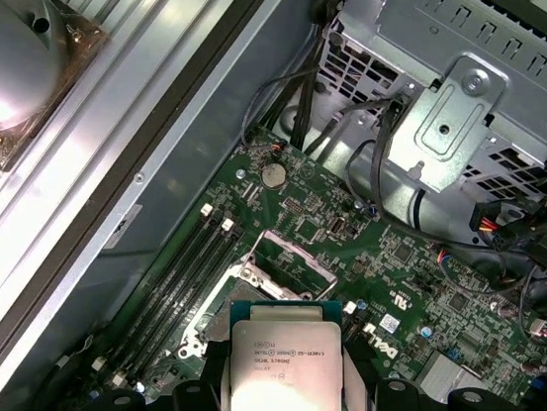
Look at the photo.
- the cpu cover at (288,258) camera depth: 32.2 centimeters
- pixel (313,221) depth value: 32.4 centimeters
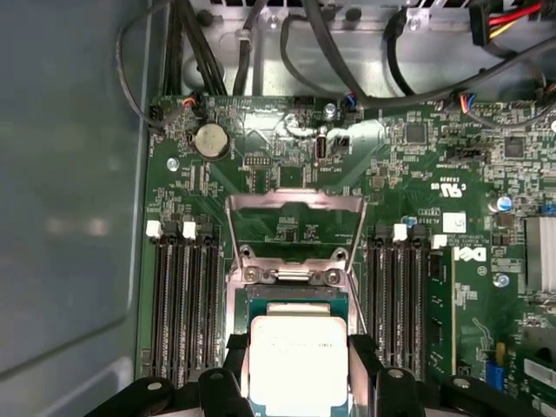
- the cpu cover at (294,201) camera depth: 20.3 centimeters
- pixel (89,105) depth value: 15.2 centimeters
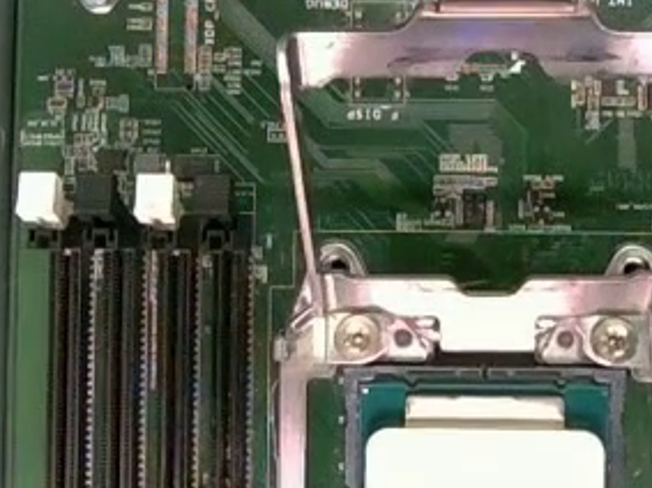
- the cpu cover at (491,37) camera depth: 16.6 centimeters
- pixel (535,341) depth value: 16.3 centimeters
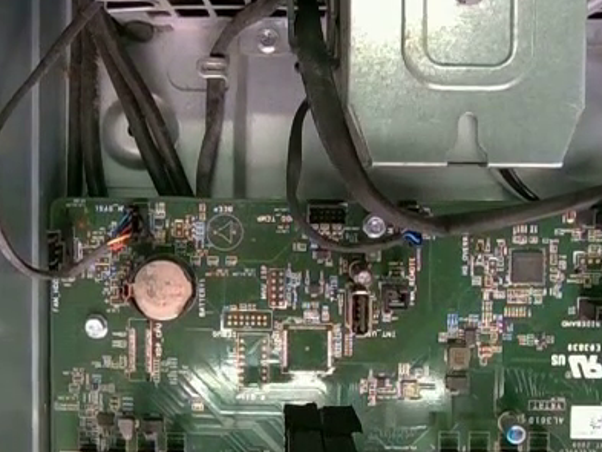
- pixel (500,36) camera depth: 12.1 centimeters
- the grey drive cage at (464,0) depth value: 12.2 centimeters
